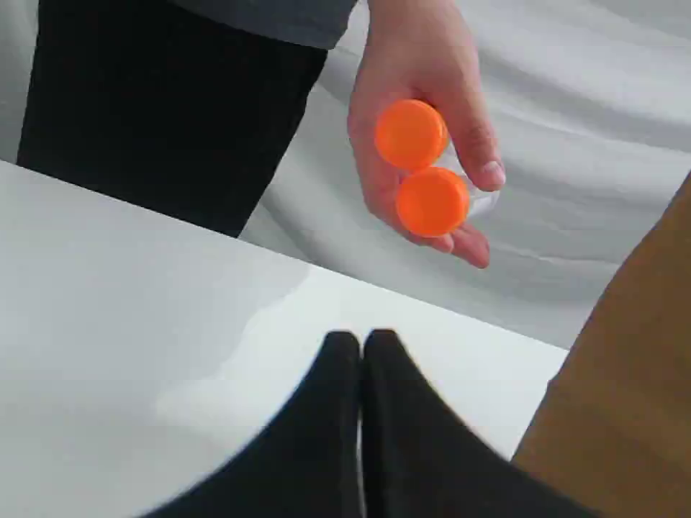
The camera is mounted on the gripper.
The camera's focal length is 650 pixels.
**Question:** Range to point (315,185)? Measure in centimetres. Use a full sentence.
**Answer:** Point (315,185) appears at a camera distance of 126.2 centimetres.

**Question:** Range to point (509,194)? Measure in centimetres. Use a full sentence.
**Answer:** Point (509,194) appears at a camera distance of 125.9 centimetres.

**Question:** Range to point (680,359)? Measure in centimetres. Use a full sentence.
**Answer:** Point (680,359) appears at a camera distance of 29.7 centimetres.

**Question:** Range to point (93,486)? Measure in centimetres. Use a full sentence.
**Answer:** Point (93,486) appears at a camera distance of 36.5 centimetres.

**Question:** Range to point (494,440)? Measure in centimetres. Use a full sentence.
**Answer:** Point (494,440) appears at a camera distance of 53.6 centimetres.

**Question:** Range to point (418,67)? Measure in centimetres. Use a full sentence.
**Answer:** Point (418,67) appears at a camera distance of 37.2 centimetres.

